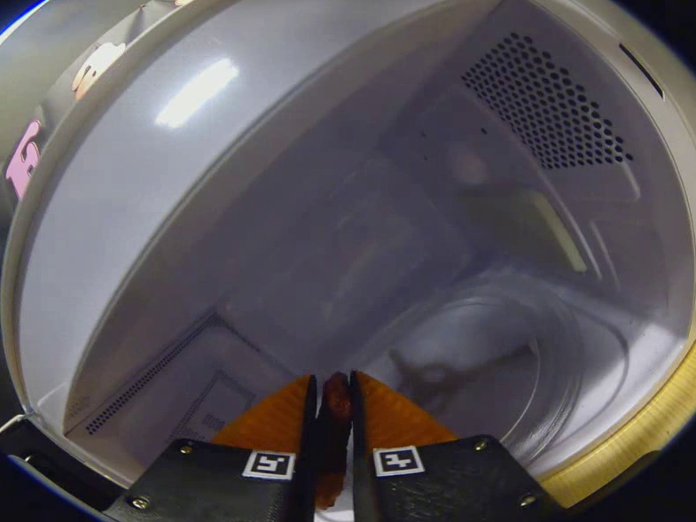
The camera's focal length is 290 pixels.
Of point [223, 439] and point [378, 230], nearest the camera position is point [223, 439].
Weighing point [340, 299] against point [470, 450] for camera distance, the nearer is point [470, 450].
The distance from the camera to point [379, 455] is 0.066 metres.
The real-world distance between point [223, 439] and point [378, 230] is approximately 0.236 metres.
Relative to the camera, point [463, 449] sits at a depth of 0.064 metres.
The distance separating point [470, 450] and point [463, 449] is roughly 0.002 metres.
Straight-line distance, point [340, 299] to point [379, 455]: 0.220 metres.
